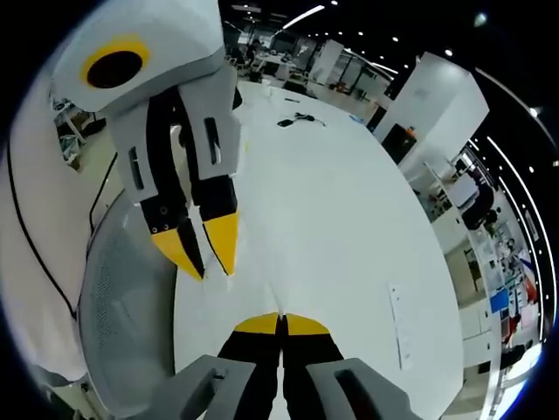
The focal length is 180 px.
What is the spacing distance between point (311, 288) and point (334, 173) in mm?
487

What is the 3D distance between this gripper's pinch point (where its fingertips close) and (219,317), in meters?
0.257

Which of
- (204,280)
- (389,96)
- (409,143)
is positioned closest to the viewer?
(204,280)

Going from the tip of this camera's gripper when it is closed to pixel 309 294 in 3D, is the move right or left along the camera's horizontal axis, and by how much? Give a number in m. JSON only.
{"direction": "right", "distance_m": 0.055}

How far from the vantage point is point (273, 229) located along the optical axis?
0.465 m

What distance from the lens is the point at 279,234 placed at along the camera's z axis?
46.2cm

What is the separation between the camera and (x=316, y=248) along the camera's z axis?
0.475 metres

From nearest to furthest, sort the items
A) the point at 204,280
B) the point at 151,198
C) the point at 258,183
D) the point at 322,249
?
1. the point at 151,198
2. the point at 204,280
3. the point at 322,249
4. the point at 258,183

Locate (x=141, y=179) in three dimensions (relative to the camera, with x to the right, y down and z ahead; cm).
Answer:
(-8.4, -2.7, 8.5)

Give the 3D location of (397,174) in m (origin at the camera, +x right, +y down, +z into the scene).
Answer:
(0.774, -0.331, 1.009)

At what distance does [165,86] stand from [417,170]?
296.5cm

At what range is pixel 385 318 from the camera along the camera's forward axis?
16.35 inches

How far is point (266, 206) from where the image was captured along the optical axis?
50.0 cm

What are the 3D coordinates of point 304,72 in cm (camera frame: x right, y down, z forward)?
(71.9, -461.6, 414.0)

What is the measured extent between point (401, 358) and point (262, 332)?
57.1cm

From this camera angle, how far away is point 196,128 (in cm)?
7.7

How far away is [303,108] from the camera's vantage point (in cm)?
110.3

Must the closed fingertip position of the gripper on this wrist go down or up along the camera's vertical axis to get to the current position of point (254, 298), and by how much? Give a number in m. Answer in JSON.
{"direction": "down", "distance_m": 0.097}

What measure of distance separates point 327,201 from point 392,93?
133.78 inches

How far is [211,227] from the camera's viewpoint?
99mm

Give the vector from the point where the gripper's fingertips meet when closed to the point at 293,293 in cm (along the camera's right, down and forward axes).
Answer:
(1.8, 9.7, 26.1)

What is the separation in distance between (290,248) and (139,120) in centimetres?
41.3

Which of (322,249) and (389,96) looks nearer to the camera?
(322,249)

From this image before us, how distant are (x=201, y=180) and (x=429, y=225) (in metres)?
1.157

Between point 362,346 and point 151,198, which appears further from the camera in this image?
point 362,346

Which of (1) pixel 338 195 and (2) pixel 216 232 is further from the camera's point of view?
(1) pixel 338 195

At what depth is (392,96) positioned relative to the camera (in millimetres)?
2270
